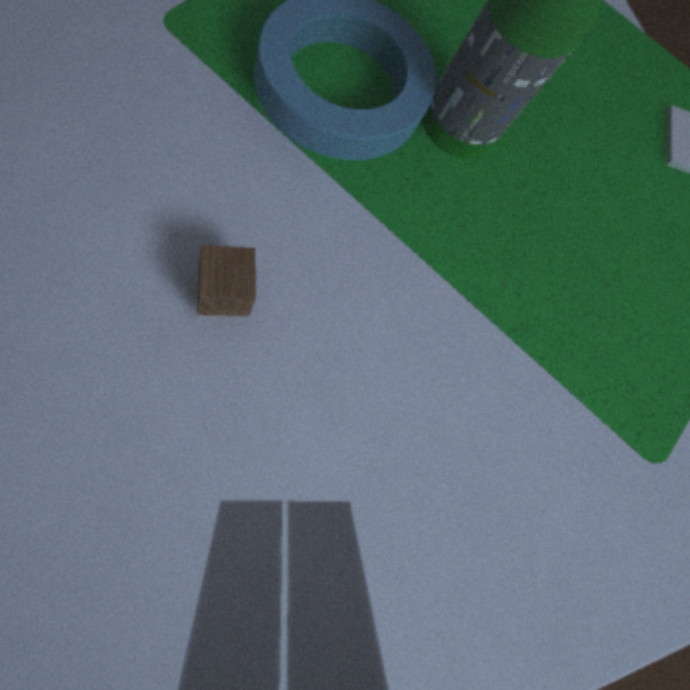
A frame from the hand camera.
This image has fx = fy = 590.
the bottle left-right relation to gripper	Right.
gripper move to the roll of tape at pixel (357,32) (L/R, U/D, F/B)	Right: 1.9 inches / up: 6.6 inches / forward: 12.8 inches.
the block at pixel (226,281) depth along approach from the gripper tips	7.7 inches.
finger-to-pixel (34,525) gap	8.1 inches.
